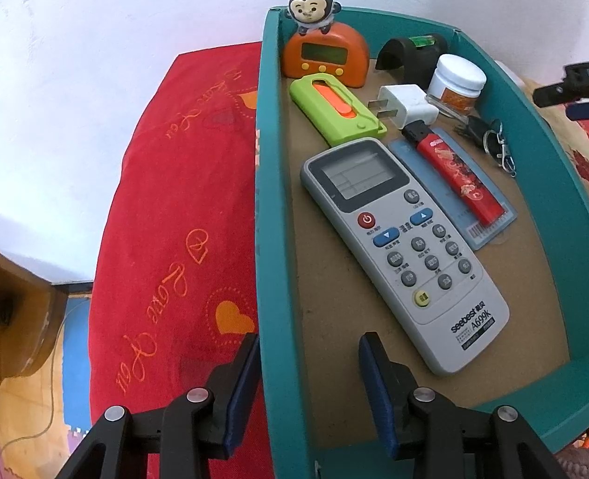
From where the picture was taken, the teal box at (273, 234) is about 9.3 centimetres away.
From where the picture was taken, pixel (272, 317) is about 8.3 centimetres away.
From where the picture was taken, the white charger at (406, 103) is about 17.2 centimetres away.
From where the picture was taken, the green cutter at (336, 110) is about 17.2 centimetres away.
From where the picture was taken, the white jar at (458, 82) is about 16.6 centimetres away.
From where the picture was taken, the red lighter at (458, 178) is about 14.9 centimetres away.
